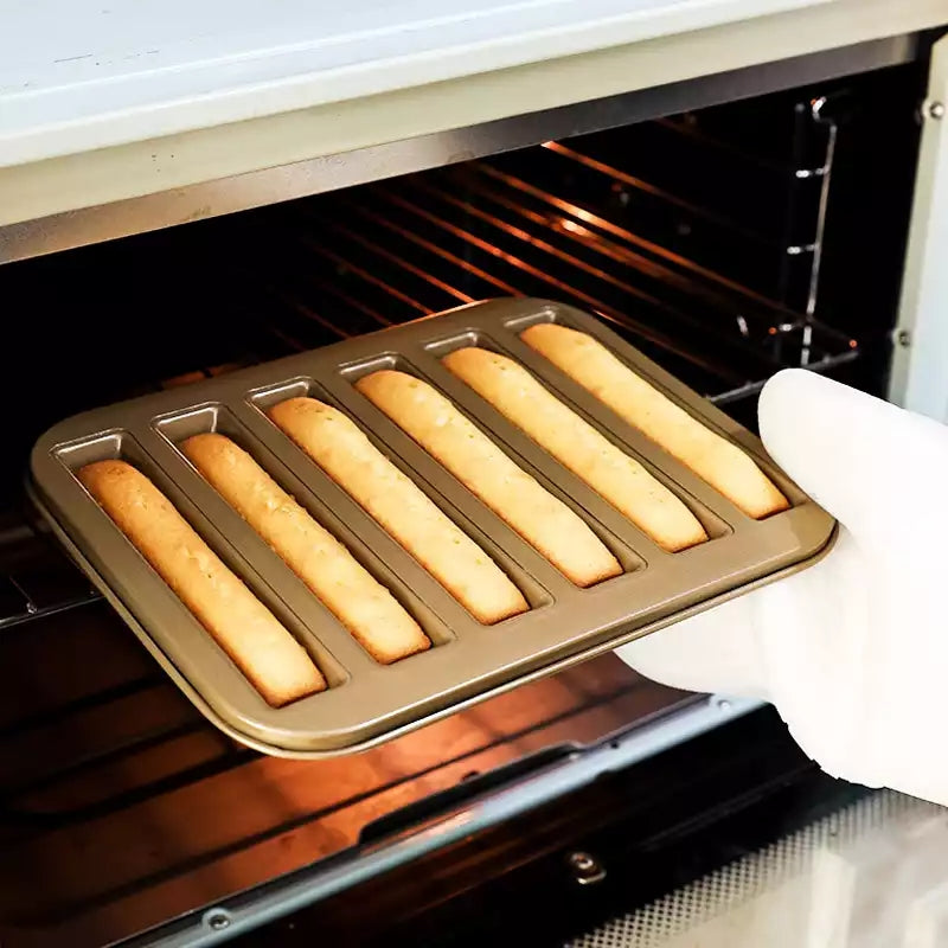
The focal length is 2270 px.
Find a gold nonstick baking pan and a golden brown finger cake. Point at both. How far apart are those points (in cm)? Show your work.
Gold nonstick baking pan: at (433, 607), depth ~ 70.1 cm
Golden brown finger cake: at (491, 475), depth ~ 75.8 cm
Gap across the image ~ 4.4 cm
Depth gap = 75.8 - 70.1 = 5.7 cm
Straight-line distance = sqrt(gap across the image**2 + depth gap**2) = sqrt(4.4**2 + 5.7**2) = 7.2 cm
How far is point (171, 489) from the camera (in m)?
0.75
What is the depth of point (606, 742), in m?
0.89
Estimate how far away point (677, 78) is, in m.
0.74
